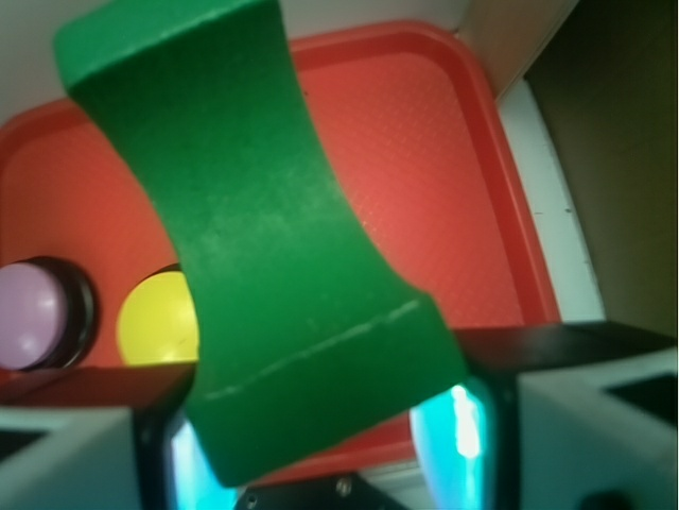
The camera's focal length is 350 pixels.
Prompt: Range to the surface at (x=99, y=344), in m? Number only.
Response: 0.245

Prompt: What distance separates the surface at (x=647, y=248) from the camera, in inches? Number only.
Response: 7.7

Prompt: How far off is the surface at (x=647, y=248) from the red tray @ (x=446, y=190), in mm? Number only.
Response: 130

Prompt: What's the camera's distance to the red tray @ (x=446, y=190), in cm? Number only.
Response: 25.3

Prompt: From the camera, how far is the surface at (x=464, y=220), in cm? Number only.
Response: 25.0

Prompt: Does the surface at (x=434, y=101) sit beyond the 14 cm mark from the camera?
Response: Yes.

